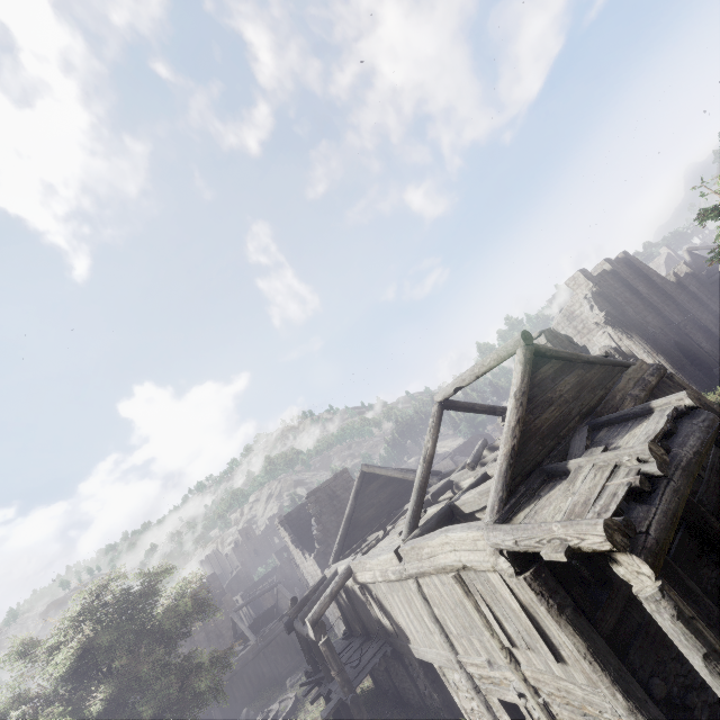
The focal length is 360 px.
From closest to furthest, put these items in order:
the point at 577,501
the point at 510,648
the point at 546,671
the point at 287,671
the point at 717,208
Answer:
the point at 577,501, the point at 546,671, the point at 510,648, the point at 717,208, the point at 287,671

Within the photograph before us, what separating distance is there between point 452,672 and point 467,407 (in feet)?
27.1

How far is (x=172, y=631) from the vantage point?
58.2 ft

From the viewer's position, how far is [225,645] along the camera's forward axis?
2025 inches

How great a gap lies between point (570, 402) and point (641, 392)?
107 inches

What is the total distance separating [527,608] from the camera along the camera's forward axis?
686 centimetres

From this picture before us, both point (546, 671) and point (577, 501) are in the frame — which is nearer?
point (577, 501)

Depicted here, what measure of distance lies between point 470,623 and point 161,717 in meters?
13.5

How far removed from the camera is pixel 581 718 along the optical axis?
257 inches

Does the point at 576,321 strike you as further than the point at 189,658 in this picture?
Yes

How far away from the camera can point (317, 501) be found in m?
28.4

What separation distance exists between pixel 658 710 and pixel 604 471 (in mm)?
3590

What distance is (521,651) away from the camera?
7457mm

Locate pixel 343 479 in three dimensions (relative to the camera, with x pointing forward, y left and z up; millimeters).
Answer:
(29938, 1357, -9964)

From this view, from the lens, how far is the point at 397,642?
12.8 meters

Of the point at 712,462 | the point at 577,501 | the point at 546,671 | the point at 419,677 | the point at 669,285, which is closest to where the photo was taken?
the point at 577,501

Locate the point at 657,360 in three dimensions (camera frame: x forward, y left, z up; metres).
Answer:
(23.27, -19.23, -0.04)

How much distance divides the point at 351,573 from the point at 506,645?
7732 mm

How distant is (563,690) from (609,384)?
7.68 m

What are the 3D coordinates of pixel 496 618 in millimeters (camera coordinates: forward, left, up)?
(7766, -2949, -5569)

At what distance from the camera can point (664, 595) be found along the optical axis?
4.74 metres

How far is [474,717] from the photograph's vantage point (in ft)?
32.9

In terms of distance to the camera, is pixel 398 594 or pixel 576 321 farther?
pixel 576 321
